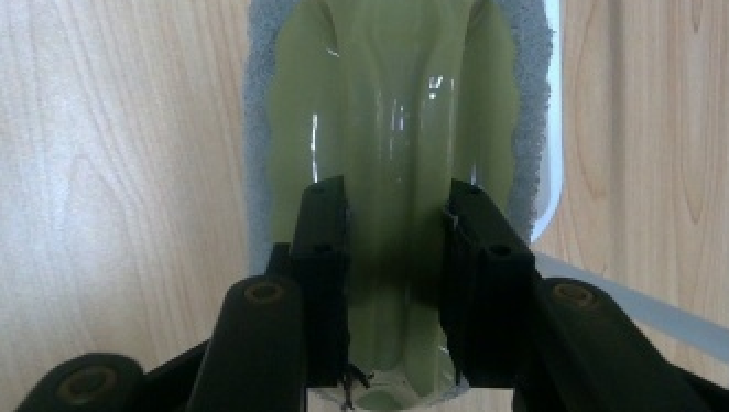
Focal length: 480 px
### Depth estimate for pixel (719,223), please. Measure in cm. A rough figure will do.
27

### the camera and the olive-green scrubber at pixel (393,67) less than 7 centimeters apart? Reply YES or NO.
NO

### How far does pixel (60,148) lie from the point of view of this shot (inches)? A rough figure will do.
6

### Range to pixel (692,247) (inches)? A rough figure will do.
11

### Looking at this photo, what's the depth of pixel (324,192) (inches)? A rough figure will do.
4

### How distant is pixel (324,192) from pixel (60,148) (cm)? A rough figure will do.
12

